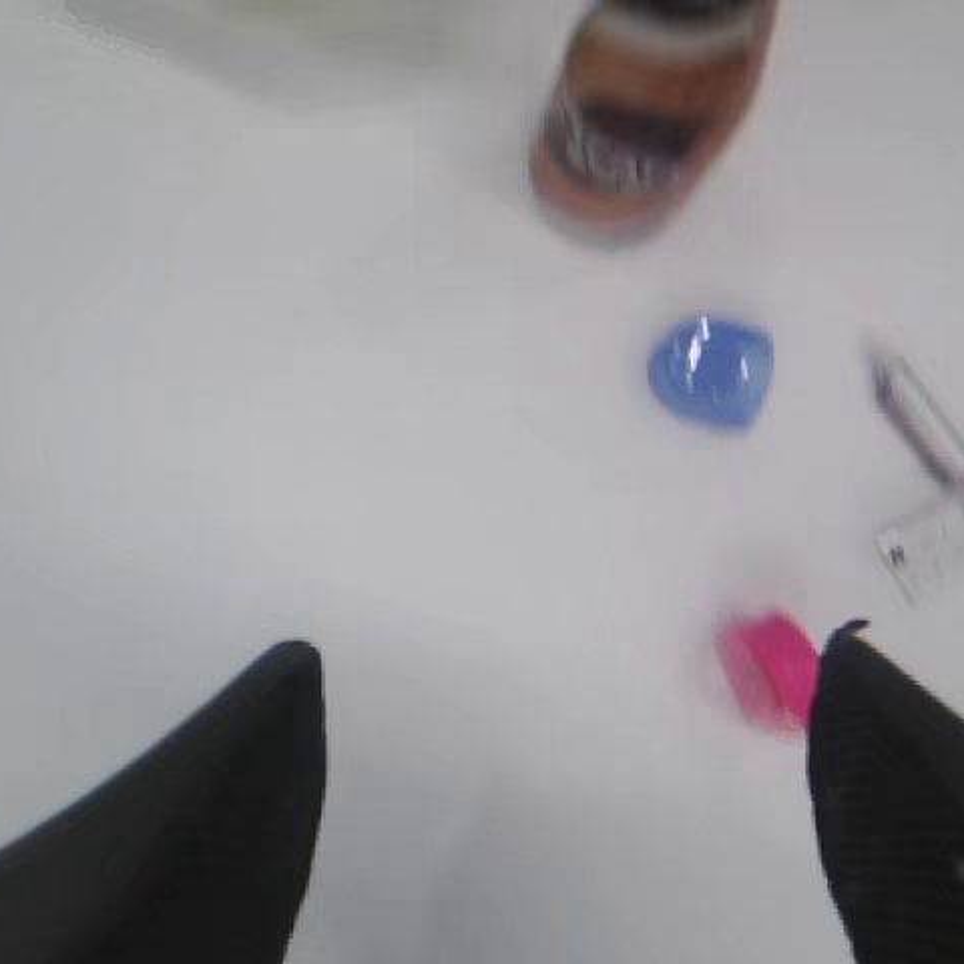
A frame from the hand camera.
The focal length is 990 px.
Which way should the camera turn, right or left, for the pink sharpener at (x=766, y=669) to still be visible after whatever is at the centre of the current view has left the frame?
right

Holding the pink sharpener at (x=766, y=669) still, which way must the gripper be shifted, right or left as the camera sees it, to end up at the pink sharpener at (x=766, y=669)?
right

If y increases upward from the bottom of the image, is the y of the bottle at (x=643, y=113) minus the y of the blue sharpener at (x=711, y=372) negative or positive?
positive

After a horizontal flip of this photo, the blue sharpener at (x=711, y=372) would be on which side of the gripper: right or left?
left

